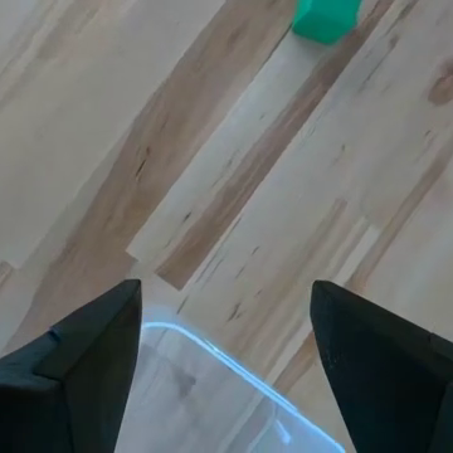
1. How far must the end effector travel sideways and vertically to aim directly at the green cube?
Right: 66 mm / up: 90 mm
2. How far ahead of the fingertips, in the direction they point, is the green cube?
Approx. 177 mm
